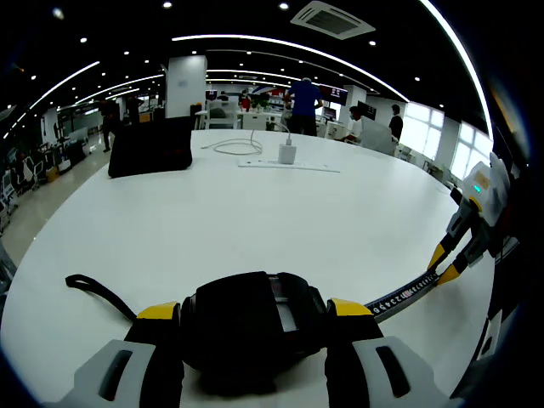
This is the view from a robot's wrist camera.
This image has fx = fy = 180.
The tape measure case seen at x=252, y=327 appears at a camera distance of 5.9 cm.
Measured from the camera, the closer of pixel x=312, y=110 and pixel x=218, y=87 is pixel x=312, y=110.
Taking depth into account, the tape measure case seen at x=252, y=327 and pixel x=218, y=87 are 696.2 cm apart.
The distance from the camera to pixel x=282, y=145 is 43.8 cm.
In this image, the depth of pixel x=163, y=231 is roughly 21.4 cm.
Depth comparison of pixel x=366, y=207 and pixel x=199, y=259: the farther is pixel x=366, y=207.
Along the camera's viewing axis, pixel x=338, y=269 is 18.9 cm out.
